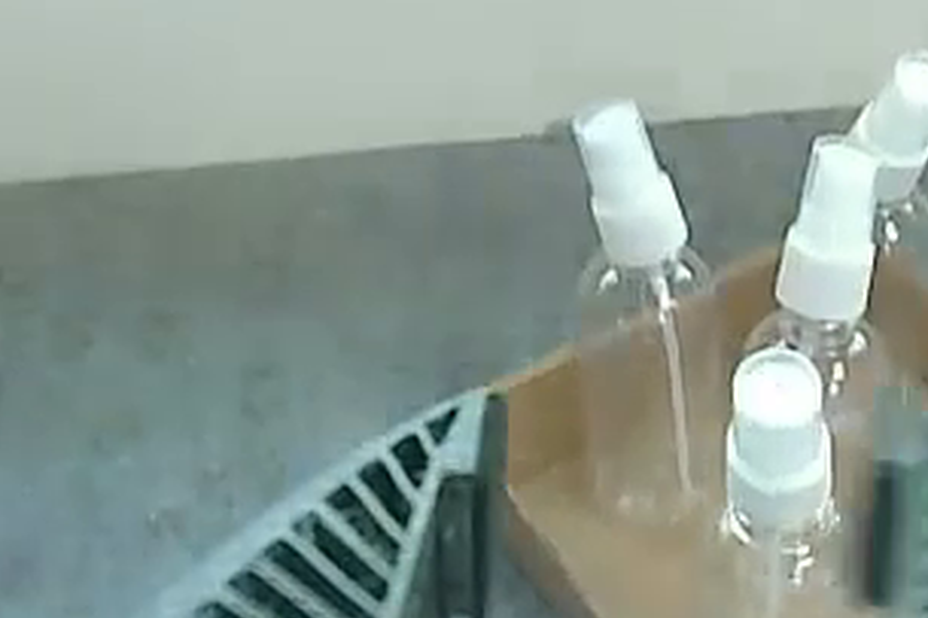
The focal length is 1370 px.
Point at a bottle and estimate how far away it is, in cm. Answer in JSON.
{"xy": [646, 305], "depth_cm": 37.2}
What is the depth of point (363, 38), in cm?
55.4
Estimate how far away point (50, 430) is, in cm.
46.7
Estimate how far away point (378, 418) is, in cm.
46.3
